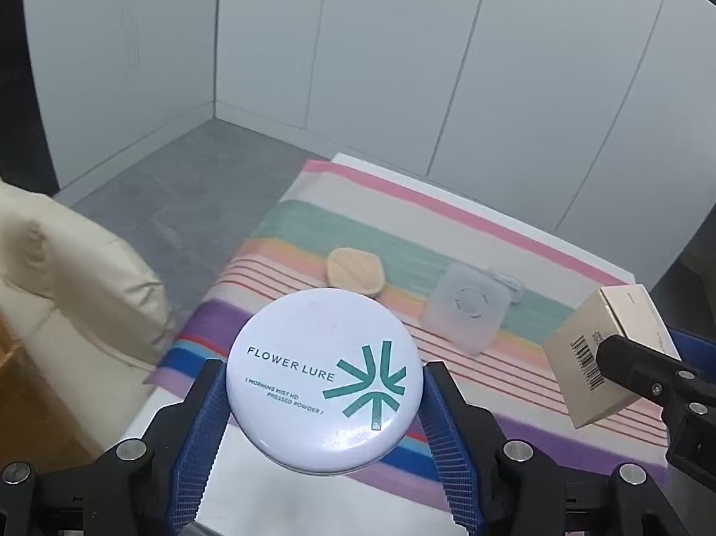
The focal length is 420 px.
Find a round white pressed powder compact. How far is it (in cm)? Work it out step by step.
Position in the image: (324, 378)
Edge pixels: (226, 381), (422, 381)
Apparent size = 422 - 226 = 196 px
True size ~ 5.4 cm
Depth = focal length * true size / apparent size = 420 * 5.4 / 196 = 11.6 cm
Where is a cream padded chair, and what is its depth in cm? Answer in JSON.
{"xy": [56, 248], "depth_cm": 35.8}
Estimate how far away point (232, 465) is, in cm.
30.0
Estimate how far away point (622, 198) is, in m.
1.004
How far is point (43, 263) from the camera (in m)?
0.379
